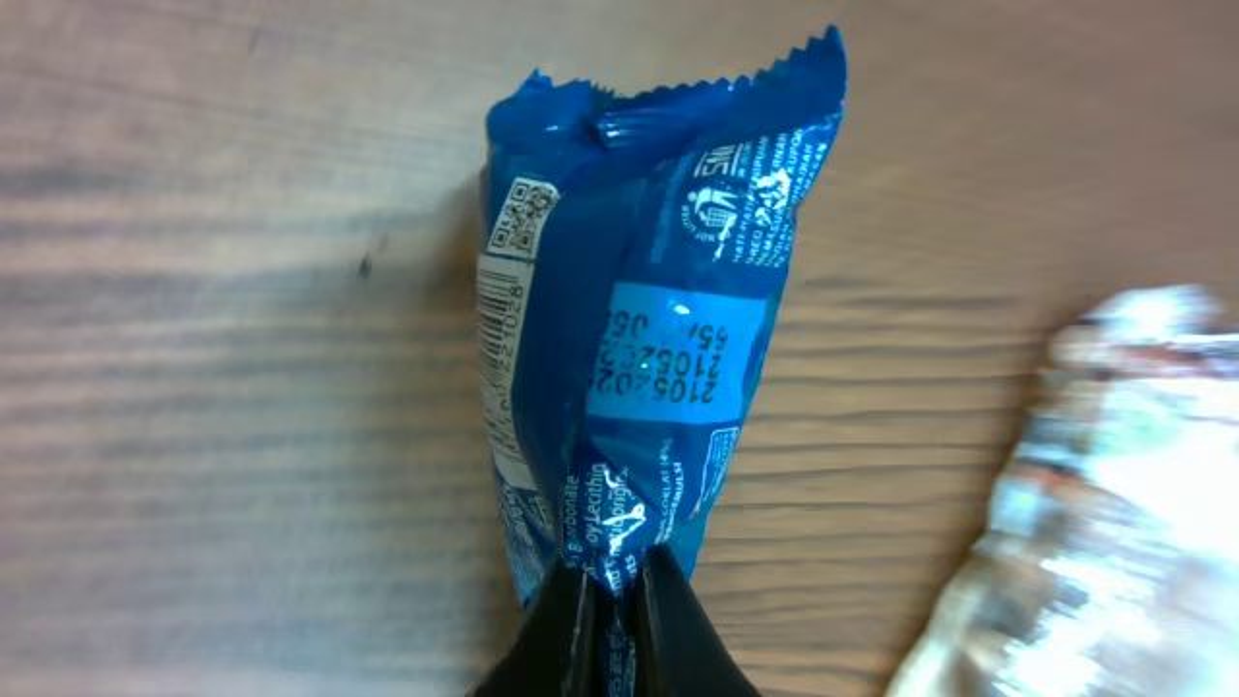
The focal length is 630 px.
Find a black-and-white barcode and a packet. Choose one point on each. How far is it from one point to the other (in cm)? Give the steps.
Black-and-white barcode: pixel (531, 200), depth: about 9.7 cm
Packet: pixel (647, 184), depth: about 8.4 cm
Offset in the image plane: about 1.7 cm
Depth offset = 9.7 - 8.4 = 1.3 cm
Total distance = sqrt(offset in the image plane^2 + depth offset^2) = sqrt(1.7^2 + 1.3^2) = 2.1 cm
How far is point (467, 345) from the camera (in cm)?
16.6
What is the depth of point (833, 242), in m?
0.19
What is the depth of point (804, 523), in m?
0.19
